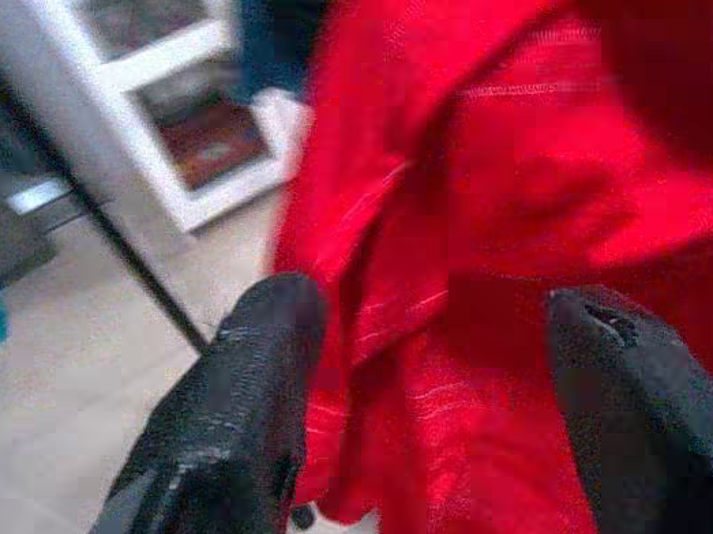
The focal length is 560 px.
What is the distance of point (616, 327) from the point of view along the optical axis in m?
0.078

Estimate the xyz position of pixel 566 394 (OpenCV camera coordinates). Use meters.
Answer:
(0.034, 0.021, 0.089)

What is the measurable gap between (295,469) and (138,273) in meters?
0.689

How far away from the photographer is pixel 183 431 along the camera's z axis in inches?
2.47

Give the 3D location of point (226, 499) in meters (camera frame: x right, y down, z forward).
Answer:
(-0.014, 0.025, 0.060)

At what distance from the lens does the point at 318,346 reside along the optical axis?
0.096m

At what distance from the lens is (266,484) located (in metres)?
0.066

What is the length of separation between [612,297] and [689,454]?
33 mm

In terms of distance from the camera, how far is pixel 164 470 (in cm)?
5.9

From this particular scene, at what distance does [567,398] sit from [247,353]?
0.051 metres

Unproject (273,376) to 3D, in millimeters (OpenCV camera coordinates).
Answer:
(-10, 14, 70)

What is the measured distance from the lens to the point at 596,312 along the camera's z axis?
8.3 cm

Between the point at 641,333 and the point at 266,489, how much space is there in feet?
0.176

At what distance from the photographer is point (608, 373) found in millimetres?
73

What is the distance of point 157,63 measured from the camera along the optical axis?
3.597ft

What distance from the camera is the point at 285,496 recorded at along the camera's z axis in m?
0.076
